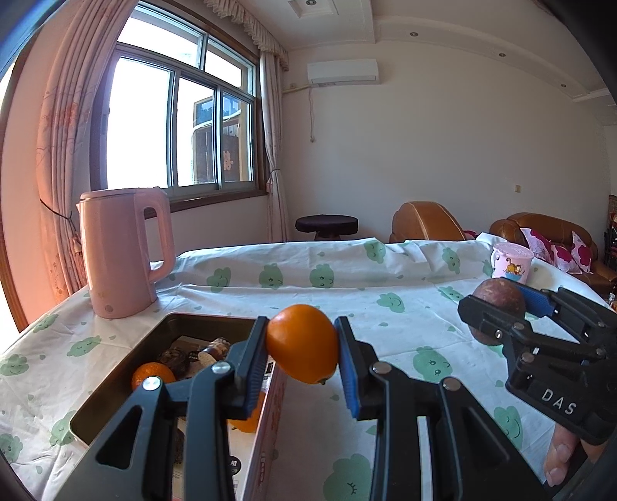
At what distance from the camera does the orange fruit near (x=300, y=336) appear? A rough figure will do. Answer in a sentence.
From the viewpoint of this photo, the orange fruit near (x=300, y=336) is 0.10m away.
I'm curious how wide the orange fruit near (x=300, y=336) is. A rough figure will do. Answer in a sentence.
The real-world width of the orange fruit near (x=300, y=336) is close to 0.03m.
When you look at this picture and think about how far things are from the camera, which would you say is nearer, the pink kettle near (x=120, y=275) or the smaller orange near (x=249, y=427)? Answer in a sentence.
Checking the pink kettle near (x=120, y=275) against the smaller orange near (x=249, y=427), the one with less depth is the smaller orange.
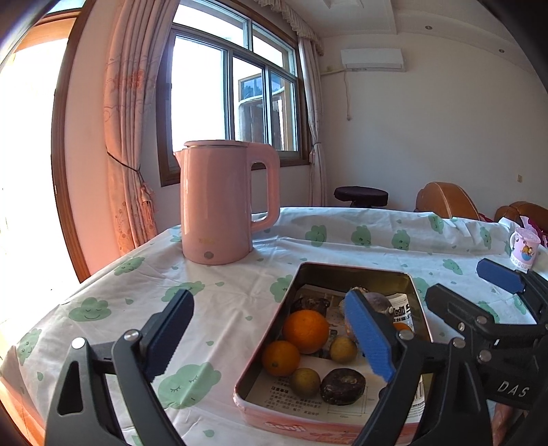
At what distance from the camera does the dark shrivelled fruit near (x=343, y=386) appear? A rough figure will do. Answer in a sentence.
From the viewpoint of this photo, the dark shrivelled fruit near (x=343, y=386) is 0.12m away.
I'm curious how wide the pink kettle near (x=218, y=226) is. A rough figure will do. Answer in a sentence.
The real-world width of the pink kettle near (x=218, y=226) is close to 0.18m.
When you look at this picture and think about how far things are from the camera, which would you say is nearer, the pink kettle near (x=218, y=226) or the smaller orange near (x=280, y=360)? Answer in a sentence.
Checking the pink kettle near (x=218, y=226) against the smaller orange near (x=280, y=360), the one with less depth is the smaller orange.
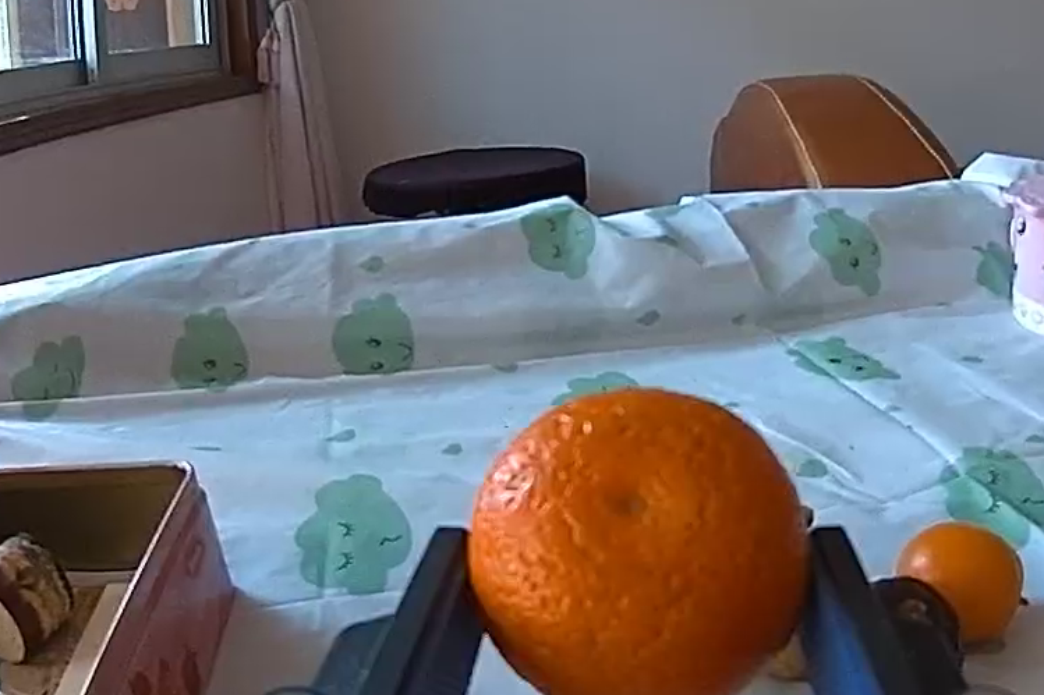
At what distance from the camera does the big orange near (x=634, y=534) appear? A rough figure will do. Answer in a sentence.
From the viewpoint of this photo, the big orange near (x=634, y=534) is 0.10m away.
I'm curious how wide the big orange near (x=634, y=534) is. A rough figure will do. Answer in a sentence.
The real-world width of the big orange near (x=634, y=534) is close to 0.04m.
